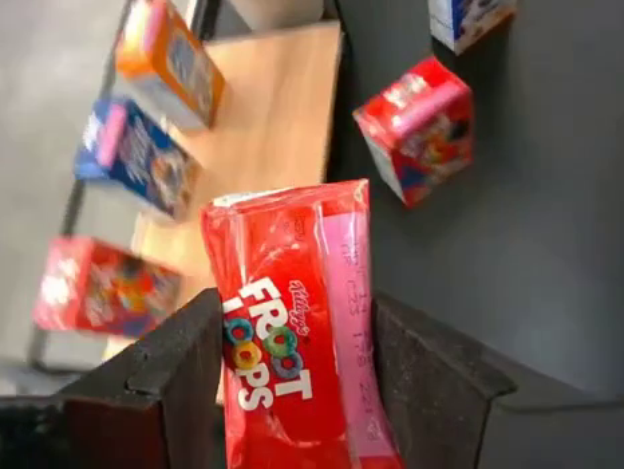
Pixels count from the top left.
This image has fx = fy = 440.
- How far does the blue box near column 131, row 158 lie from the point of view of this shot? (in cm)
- Relative to the camera, the blue box near column 131, row 158 sits at a depth of 38.3 centimetres.
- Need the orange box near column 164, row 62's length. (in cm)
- The estimated length of the orange box near column 164, row 62 is 12.6 centimetres.
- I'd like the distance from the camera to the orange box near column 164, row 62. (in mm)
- The orange box near column 164, row 62 lies at roughly 403 millimetres from the camera.
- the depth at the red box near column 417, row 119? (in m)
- Looking through the camera, the red box near column 417, row 119 is about 0.311 metres away.
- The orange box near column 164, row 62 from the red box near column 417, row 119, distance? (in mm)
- The estimated distance from the red box near column 417, row 119 to the orange box near column 164, row 62 is 235 millimetres.
